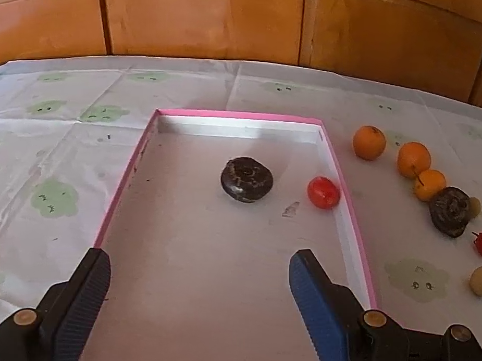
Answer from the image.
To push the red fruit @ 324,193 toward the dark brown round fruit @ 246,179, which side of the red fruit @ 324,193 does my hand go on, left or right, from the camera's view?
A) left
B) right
B
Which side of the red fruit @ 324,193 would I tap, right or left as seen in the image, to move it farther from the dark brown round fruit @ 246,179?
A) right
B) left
B
